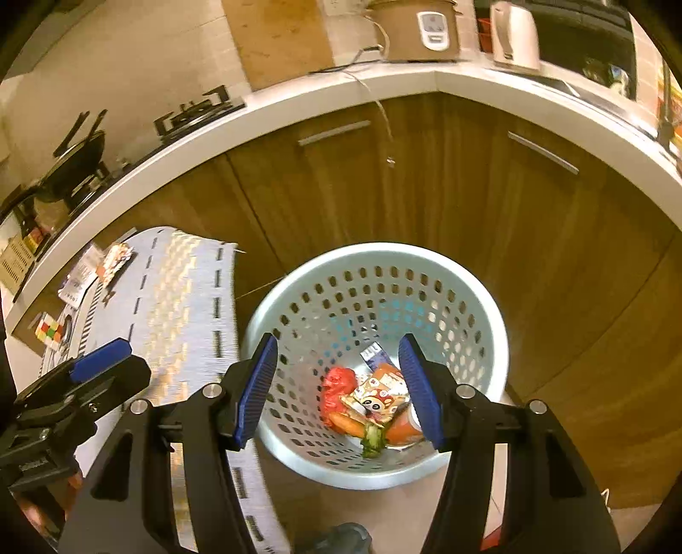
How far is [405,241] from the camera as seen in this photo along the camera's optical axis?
72.0 cm

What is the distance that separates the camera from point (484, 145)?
0.41m

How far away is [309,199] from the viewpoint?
0.53 metres

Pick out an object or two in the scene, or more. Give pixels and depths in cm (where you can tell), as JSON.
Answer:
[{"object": "colour cube", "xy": [48, 330]}, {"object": "pale blue perforated basket", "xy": [478, 298], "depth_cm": 24.0}, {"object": "orange snack wrapper", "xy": [113, 262]}, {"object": "green vegetable scrap", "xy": [372, 441], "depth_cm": 30.1}]

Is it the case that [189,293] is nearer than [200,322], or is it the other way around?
[200,322]

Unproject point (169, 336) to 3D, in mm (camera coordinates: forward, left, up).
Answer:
(213, 165, -57)

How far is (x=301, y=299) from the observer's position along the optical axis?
1.097 ft

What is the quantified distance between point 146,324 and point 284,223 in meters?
0.37

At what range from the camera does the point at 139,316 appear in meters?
0.24

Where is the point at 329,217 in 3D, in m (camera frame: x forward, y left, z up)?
(0.577, 0.024, 0.133)

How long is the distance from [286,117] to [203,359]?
387 millimetres

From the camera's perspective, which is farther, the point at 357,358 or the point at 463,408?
the point at 357,358

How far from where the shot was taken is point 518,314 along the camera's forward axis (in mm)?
511

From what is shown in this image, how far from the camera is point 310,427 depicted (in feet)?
0.97

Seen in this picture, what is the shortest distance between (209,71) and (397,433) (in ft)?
3.70

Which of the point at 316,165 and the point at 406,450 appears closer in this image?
the point at 406,450

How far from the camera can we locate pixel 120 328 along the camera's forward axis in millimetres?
237

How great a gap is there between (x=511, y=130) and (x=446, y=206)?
33.4cm
